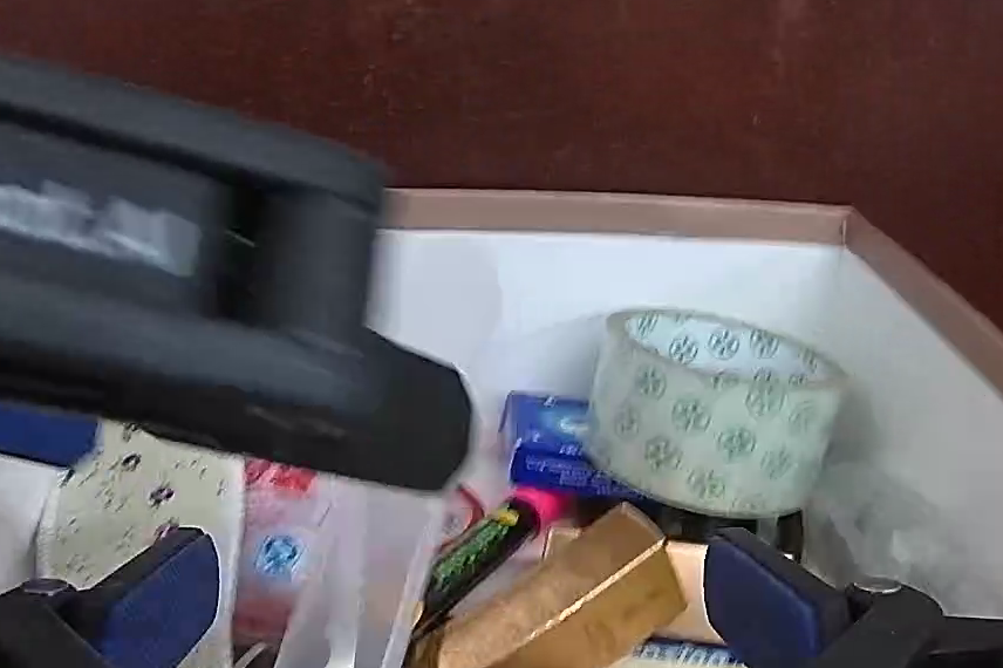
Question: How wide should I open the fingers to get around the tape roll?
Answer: approx. 3.3 inches

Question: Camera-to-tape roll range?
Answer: approx. 10.8 inches

